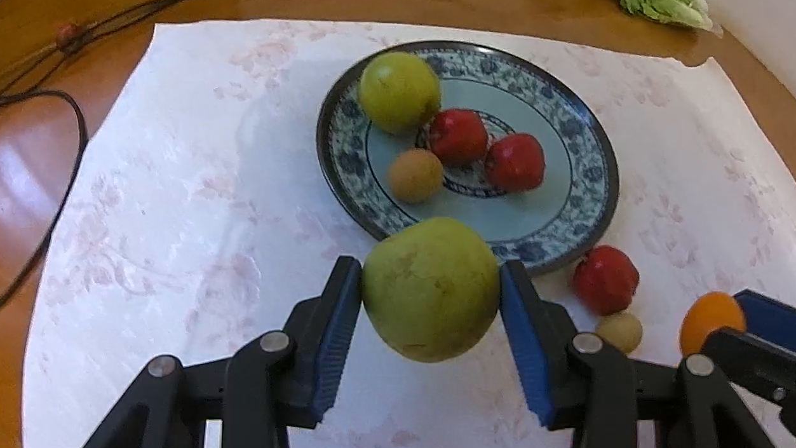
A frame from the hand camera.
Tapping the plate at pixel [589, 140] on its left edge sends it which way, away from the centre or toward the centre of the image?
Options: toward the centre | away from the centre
away from the centre
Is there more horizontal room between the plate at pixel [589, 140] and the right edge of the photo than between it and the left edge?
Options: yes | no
no
